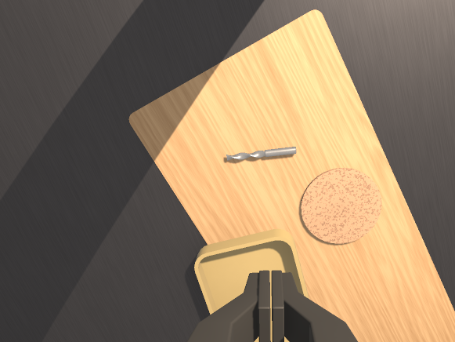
Please report the distance between the lens and the tray at (243, 258). A rough figure will do.
Answer: ~18 inches
Tell me the sideways distance I'd have to cover to line up with pixel (371, 213). A rough figure will do.
Answer: 5 inches right
Distance, please: fingertips to the drill bit at (265, 153). A rough figure will do.
Answer: ~10 inches
In this image, how far are the gripper's fingertips from the coaster at (341, 205)? A rough figure will do.
Answer: ~11 inches
Report the horizontal and vertical correction that brings the gripper in line with pixel (324, 94). A rough figure will do.
Answer: 2 inches right / 2 inches up
Which way is the tray at (243, 258) from the gripper, left or right?
Answer: Left
How far forward, along the gripper's axis, is pixel (371, 213) from the tips of the jaws? A rough figure will do.
Answer: ~10 inches
